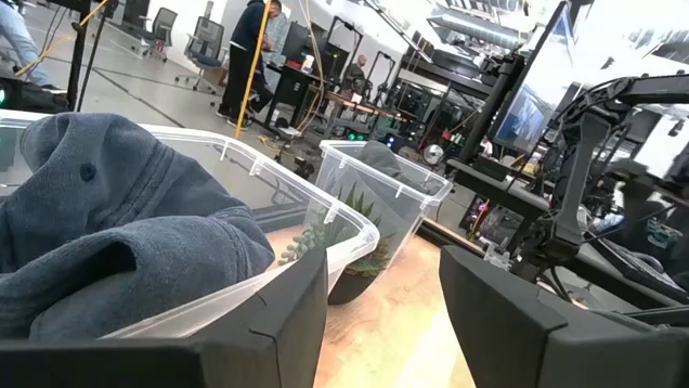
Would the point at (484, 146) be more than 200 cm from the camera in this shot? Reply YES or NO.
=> NO
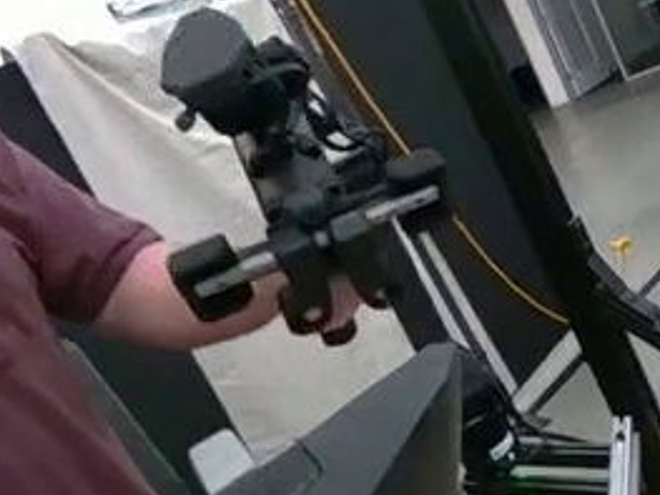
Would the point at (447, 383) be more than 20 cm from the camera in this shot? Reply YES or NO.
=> NO
